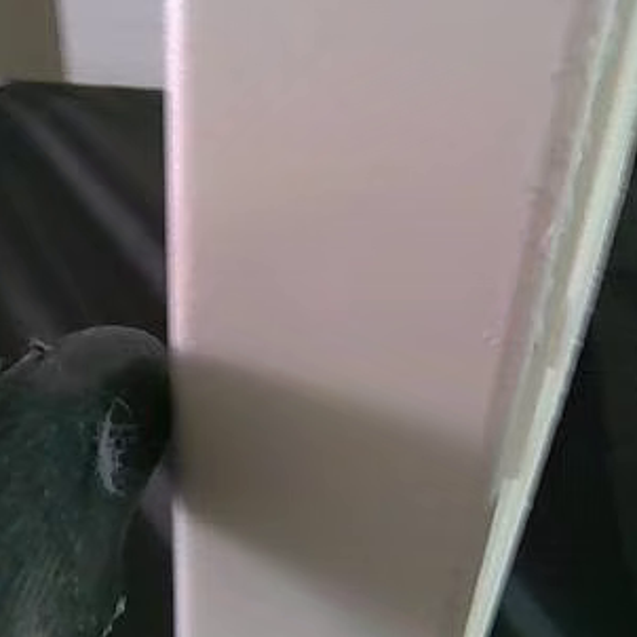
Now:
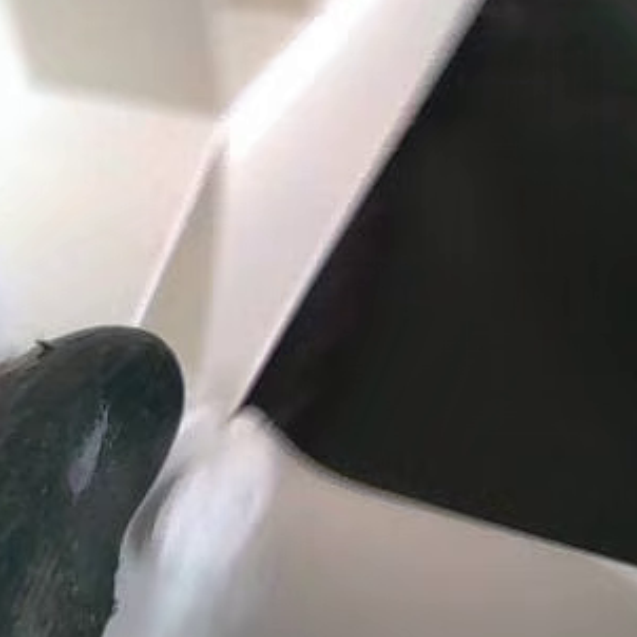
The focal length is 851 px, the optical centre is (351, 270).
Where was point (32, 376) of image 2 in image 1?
on the gripper
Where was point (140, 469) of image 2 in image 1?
on the gripper
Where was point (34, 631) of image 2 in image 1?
on the gripper
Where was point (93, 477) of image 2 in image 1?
on the gripper
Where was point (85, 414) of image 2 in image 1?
on the gripper
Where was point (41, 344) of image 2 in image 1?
on the gripper
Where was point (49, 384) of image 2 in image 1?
on the gripper
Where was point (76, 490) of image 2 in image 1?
on the gripper
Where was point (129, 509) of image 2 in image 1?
on the gripper
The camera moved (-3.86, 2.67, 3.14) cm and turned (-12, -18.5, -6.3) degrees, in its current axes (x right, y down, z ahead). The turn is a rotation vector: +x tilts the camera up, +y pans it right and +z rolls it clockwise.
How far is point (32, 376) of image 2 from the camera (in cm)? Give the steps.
Same point in image 1: it moves with the camera, so can't triangulate
Depth by eye ≈ 7.7 cm
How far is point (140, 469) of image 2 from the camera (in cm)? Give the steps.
Same point in image 1: it moves with the camera, so can't triangulate
Depth by eye ≈ 9.0 cm
